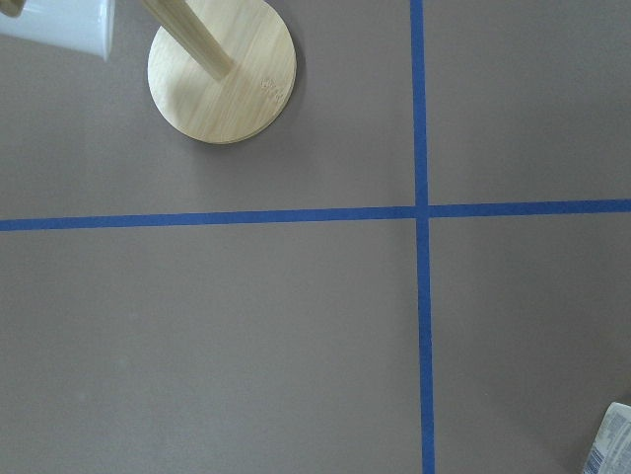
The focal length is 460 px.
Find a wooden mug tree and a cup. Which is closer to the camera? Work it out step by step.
Wooden mug tree: pixel (222, 54), depth ≈ 35.5 cm
Cup: pixel (80, 25), depth ≈ 26.3 cm
Depths: 26.3 < 35.5
Closer to the camera: cup
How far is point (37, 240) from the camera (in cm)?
41.7
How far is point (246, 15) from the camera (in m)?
0.376
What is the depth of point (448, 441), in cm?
36.9
